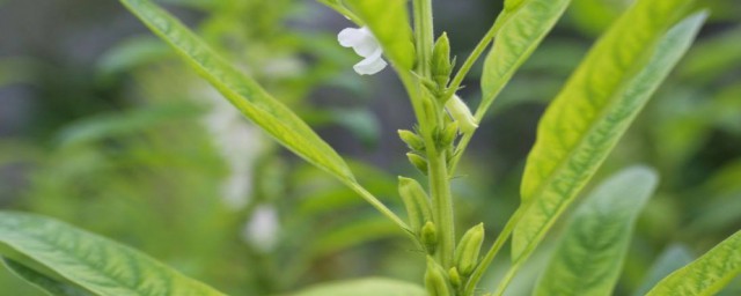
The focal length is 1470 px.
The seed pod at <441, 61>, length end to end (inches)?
0.8 in.
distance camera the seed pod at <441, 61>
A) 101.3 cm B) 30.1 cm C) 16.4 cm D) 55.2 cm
D
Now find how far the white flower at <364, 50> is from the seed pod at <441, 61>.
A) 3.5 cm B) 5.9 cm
A
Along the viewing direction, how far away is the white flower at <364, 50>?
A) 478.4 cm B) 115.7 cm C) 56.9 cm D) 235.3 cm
C
